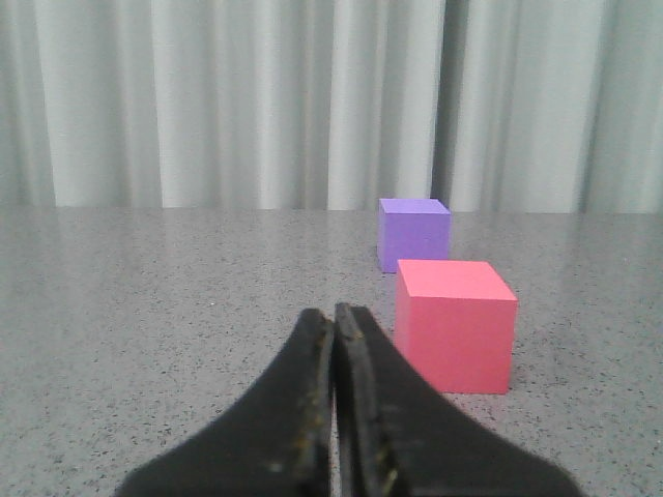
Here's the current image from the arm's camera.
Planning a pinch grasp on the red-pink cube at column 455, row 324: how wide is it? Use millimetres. Approximately 71 millimetres.
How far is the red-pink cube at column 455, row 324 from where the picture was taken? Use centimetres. It's about 28.5 centimetres away.
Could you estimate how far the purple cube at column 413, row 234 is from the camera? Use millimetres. Around 471 millimetres.
